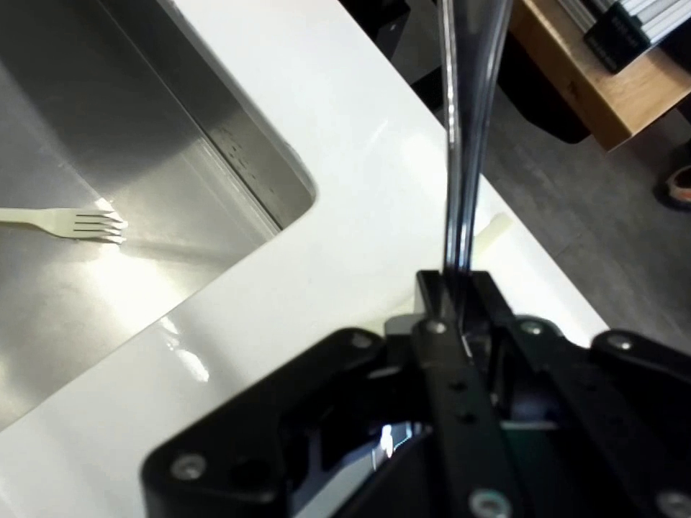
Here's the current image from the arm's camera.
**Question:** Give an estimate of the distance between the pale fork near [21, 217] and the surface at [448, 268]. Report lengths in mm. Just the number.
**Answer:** 381

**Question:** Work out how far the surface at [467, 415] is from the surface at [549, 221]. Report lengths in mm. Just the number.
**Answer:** 1358

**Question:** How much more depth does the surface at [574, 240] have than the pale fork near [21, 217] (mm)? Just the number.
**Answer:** 928

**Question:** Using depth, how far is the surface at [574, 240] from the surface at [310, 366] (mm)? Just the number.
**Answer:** 1372

